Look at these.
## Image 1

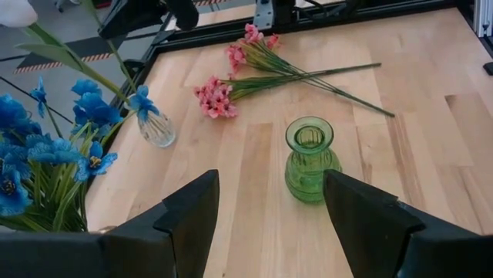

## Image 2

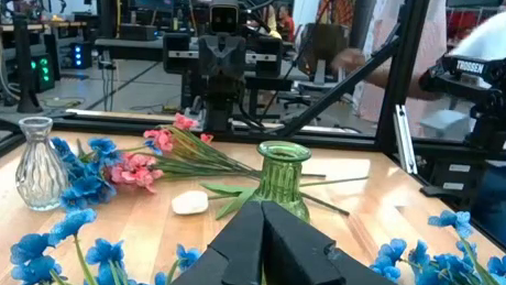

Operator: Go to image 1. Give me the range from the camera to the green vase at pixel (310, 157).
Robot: It's about 28.1 cm away.
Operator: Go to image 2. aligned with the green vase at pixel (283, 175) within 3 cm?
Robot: No
